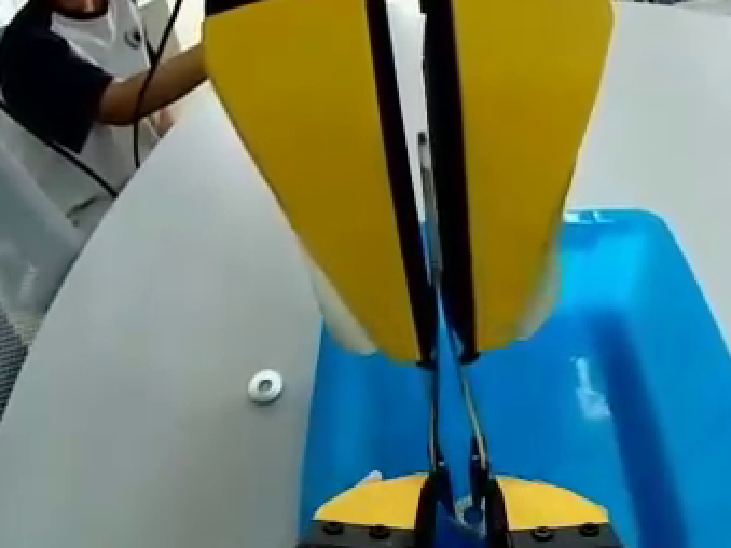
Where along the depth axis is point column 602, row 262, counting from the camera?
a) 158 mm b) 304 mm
a) 158 mm
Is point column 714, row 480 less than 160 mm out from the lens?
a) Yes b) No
a) Yes
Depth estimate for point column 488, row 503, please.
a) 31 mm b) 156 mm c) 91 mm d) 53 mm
c) 91 mm
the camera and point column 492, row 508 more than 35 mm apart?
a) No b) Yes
b) Yes
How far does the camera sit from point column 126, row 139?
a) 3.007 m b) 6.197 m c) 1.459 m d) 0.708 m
d) 0.708 m
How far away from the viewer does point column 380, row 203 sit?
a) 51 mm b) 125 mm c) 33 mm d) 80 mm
a) 51 mm
